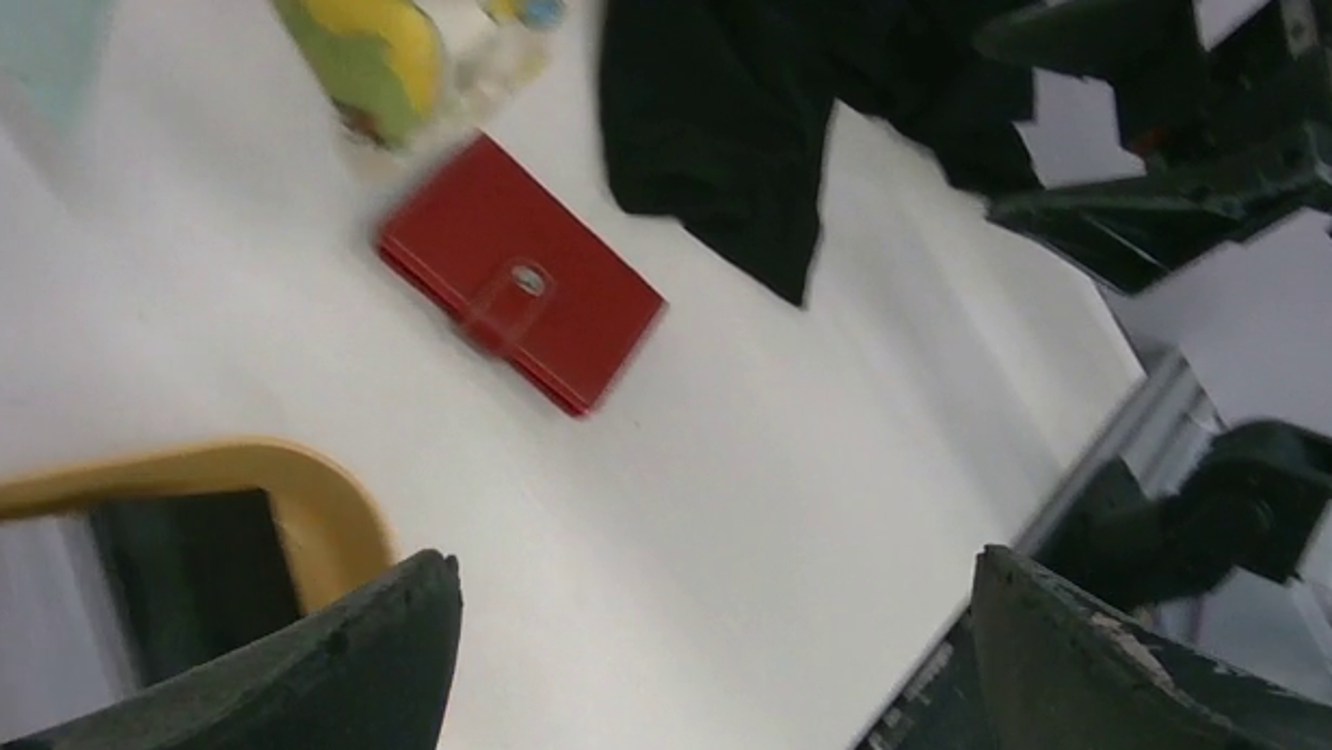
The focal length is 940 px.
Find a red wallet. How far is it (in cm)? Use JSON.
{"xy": [483, 240], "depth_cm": 35.7}
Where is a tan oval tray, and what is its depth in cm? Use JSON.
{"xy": [329, 526], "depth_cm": 28.6}
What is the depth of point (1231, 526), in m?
0.482
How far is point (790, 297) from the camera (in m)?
0.488
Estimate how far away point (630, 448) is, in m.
0.394
